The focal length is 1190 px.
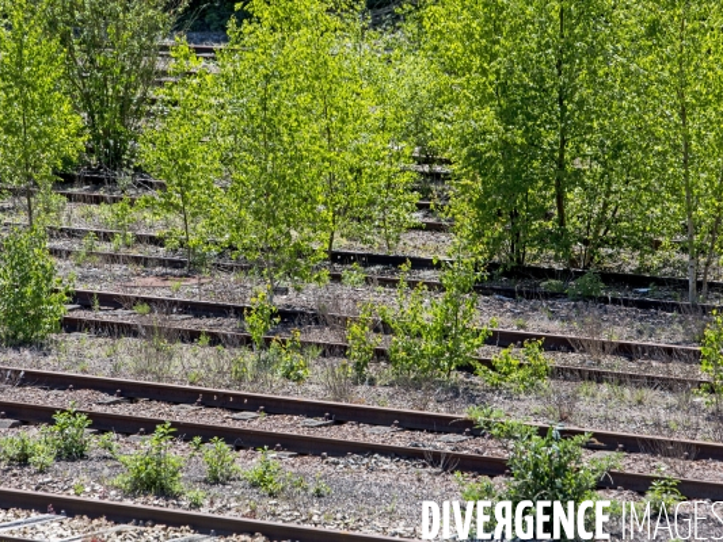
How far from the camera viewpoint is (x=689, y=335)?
15517 millimetres

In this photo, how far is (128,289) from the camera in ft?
59.0

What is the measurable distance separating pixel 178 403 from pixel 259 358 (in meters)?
1.62

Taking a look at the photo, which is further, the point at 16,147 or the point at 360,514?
the point at 16,147

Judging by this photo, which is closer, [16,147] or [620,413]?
[620,413]

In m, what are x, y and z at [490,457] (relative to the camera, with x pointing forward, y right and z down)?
(10.78, 1.17, 1.69)

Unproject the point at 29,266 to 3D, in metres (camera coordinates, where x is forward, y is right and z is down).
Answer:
(15.51, -4.32, -0.06)

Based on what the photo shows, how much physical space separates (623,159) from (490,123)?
84.7 inches

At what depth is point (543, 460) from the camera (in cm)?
934

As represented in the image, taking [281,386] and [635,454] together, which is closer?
[635,454]

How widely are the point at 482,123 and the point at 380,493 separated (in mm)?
9952

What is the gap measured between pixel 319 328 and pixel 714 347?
518cm

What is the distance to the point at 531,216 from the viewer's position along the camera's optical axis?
63.5ft

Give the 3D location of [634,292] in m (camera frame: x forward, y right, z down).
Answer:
(18.43, 4.22, 0.33)

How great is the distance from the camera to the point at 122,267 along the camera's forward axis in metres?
19.5

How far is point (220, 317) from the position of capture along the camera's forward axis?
1640cm

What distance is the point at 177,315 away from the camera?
1650cm

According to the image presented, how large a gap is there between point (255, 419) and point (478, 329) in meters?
4.16

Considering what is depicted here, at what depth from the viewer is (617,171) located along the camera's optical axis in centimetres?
1870

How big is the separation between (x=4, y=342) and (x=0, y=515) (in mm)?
5660

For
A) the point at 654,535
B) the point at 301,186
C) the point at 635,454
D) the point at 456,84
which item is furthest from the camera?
the point at 456,84

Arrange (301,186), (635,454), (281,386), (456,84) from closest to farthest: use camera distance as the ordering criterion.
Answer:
1. (635,454)
2. (281,386)
3. (301,186)
4. (456,84)

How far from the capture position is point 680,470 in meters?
10.5
